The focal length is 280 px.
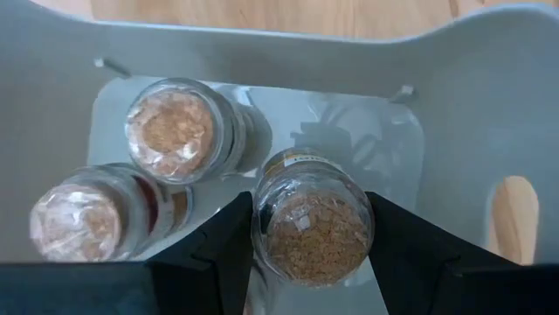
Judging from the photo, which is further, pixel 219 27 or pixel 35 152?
pixel 219 27

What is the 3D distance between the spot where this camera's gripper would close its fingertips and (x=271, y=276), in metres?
0.061

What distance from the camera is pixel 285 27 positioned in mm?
152

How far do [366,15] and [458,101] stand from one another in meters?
0.071

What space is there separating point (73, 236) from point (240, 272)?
2.40 inches

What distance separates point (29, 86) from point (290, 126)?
0.376 feet

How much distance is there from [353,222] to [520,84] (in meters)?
0.061

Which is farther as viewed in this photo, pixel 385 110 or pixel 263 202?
pixel 385 110

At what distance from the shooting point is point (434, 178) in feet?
0.434

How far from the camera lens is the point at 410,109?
144mm

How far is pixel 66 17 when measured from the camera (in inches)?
3.91

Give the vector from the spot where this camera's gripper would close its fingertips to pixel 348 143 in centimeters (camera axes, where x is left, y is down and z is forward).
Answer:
(-2.4, -2.8, 3.9)

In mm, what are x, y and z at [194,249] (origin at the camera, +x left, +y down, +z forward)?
(20, 20, 63)

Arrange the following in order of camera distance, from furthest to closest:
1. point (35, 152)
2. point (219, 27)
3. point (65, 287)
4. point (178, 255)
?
1. point (219, 27)
2. point (35, 152)
3. point (178, 255)
4. point (65, 287)

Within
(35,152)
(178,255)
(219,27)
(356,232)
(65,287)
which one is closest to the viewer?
(65,287)

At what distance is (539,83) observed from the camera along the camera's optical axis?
2.93 inches

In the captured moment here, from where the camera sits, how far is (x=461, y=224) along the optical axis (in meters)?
0.111

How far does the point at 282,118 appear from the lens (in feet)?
0.494

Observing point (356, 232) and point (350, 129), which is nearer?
point (356, 232)

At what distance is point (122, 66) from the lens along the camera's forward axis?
14.2 centimetres

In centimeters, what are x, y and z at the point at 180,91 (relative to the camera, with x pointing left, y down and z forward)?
(3.4, -2.3, 9.6)

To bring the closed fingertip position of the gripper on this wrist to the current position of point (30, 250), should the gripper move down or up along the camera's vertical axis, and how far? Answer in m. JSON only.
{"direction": "down", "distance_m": 0.022}

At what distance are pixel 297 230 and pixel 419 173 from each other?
0.310 feet

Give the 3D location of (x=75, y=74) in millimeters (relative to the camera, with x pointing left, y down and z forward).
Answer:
(96, -40, 130)

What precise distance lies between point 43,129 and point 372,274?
17.3 cm

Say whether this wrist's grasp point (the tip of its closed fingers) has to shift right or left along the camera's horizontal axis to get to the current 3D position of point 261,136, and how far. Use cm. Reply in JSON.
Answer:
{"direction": "left", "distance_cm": 2.1}

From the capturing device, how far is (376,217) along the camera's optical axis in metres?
0.089
